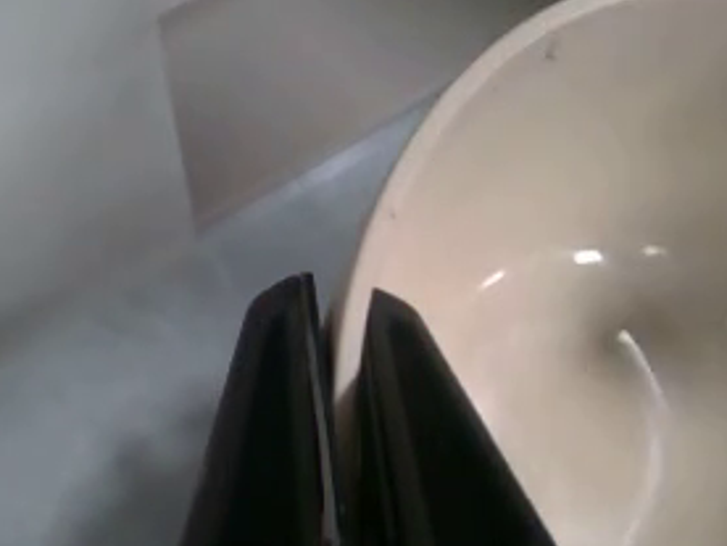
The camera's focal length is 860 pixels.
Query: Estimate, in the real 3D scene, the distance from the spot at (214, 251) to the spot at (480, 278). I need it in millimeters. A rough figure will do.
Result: 580
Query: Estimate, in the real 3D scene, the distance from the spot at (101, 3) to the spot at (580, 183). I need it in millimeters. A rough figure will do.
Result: 205
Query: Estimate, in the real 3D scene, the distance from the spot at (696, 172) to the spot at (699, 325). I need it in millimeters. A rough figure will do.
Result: 32
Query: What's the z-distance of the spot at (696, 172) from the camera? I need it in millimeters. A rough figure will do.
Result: 172
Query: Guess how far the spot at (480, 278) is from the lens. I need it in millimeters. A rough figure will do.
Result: 170
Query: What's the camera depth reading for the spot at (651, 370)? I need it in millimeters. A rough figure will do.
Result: 184
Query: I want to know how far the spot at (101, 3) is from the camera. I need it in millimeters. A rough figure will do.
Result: 303
